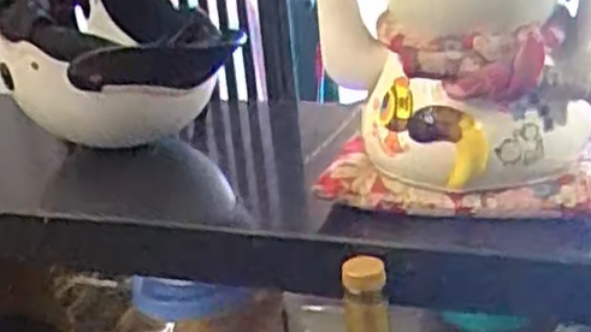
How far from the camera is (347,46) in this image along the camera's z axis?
70.8cm

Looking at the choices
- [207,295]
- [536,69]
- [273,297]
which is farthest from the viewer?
[273,297]

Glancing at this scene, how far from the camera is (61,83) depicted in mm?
797

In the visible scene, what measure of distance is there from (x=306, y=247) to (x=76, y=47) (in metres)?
0.283

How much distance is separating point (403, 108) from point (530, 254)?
14.2 cm

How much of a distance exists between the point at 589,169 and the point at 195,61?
1.144 ft

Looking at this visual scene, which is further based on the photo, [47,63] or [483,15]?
[47,63]

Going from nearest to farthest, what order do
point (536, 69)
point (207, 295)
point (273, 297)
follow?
point (536, 69) < point (207, 295) < point (273, 297)

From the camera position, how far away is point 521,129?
2.072 ft

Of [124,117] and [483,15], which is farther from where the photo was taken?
[124,117]

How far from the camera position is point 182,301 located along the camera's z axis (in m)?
0.809

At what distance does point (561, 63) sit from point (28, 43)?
1.510 feet

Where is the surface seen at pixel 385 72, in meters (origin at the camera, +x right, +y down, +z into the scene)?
(0.069, -0.071, 0.674)

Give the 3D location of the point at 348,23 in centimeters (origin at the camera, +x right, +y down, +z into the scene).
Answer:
(4.2, -11.3, 69.9)

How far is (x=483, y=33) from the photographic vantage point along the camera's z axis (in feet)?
2.029

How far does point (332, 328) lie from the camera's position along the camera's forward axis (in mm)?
877

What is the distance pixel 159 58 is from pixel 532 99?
1.130 ft

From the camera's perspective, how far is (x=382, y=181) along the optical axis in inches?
27.07

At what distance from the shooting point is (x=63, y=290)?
1026mm

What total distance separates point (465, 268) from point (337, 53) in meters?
0.203

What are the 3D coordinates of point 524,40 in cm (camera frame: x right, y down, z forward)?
(16.0, -8.8, 61.2)

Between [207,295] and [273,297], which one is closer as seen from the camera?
[207,295]

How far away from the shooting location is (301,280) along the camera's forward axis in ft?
2.285
